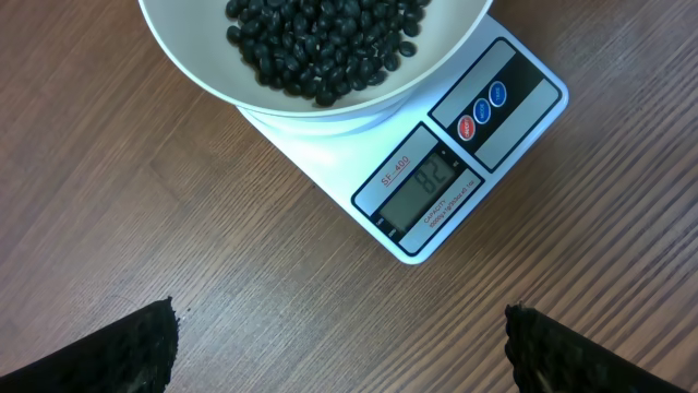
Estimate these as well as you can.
> How far is point [433, 154] located from the scale located at [479, 120], in inches?
1.4 inches
> the depth at the scale located at [479, 120], in inches?
8.7 inches
> The bean-filled white bowl located at [192, 49]: less than 4 inches from camera? Reply YES or NO.
NO
> At what distance from the camera does point [433, 154] appear, in inches?
8.8 inches
> Checking: how far is point [37, 206] from my camera right now, in inches?
10.7 inches
> is point [351, 354] closer than 7 inches to the camera
Reply YES or NO.
NO
> How far away does point [166, 210] sit from the point where this was shot, in inches?
10.3 inches
> Tell me the distance from the viewpoint to point [298, 323]. Answer in inches.
9.7 inches
